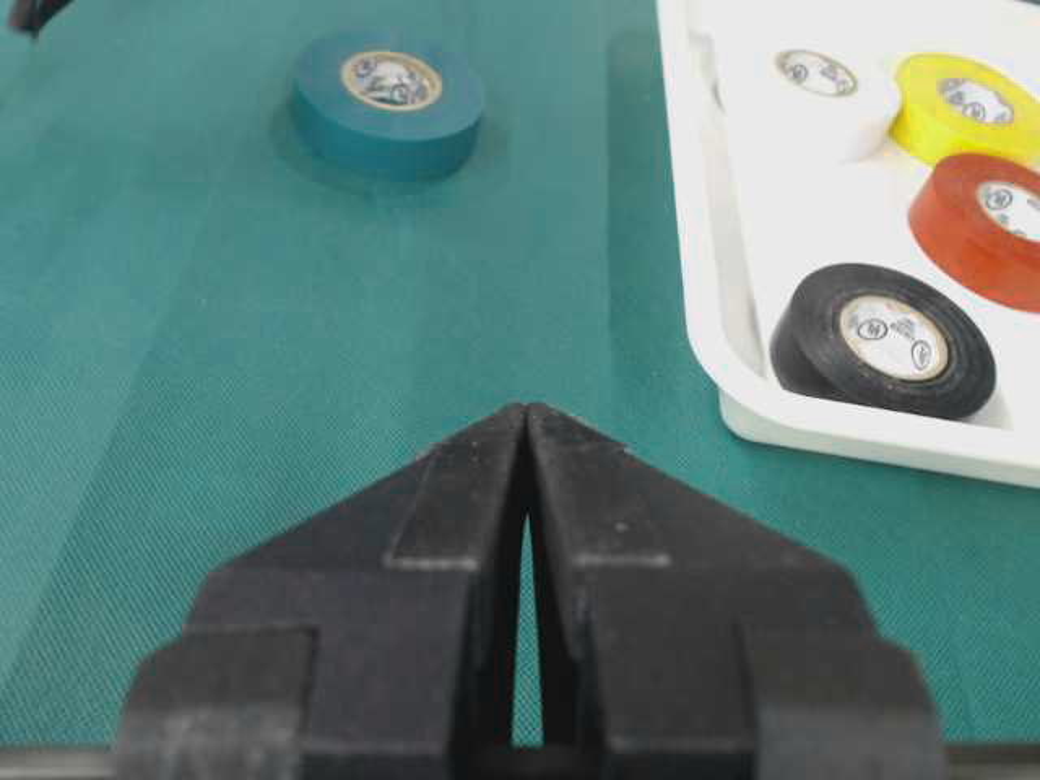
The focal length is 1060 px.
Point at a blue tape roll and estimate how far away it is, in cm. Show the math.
Position in the image: (366, 112)
Edge pixels: (294, 89), (480, 120)
Apparent size = sqrt((480 - 294)^2 + (120 - 89)^2) = 189 px
Physical size ≈ 6.7 cm
Depth = focal length * physical size / apparent size = 1060 * 6.7 / 189 = 37.6 cm
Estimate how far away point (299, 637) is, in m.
0.082
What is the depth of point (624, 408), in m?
0.333
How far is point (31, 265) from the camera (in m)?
0.326
